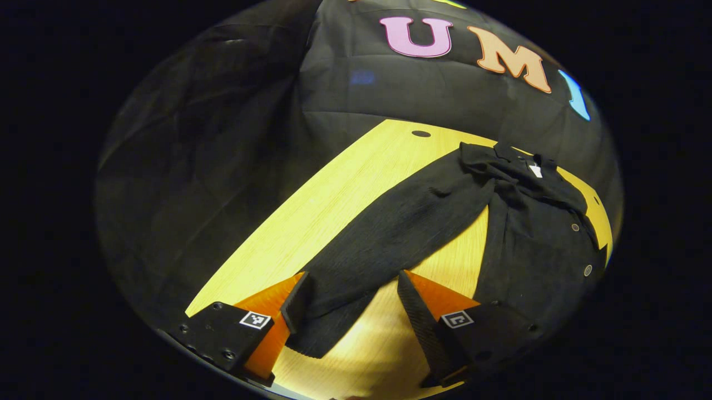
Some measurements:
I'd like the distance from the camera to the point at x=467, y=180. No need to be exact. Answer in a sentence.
By my estimate, the point at x=467, y=180 is 21 cm from the camera.
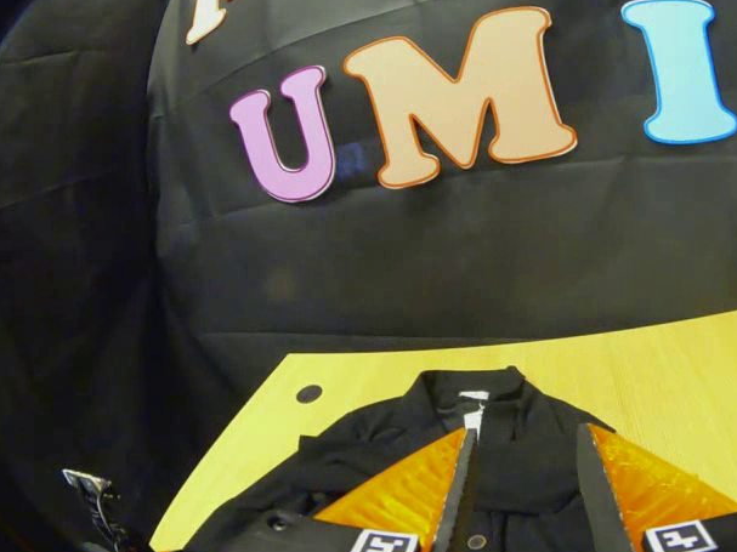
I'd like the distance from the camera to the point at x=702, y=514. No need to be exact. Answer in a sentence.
By my estimate, the point at x=702, y=514 is 5 cm from the camera.
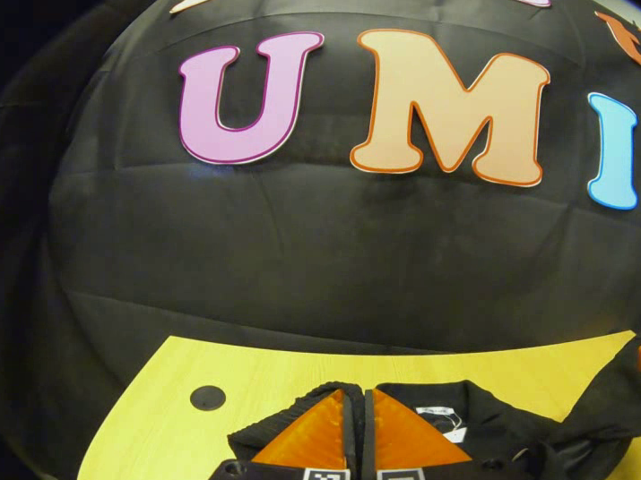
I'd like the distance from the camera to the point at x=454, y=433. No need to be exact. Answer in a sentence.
By my estimate, the point at x=454, y=433 is 23 cm from the camera.
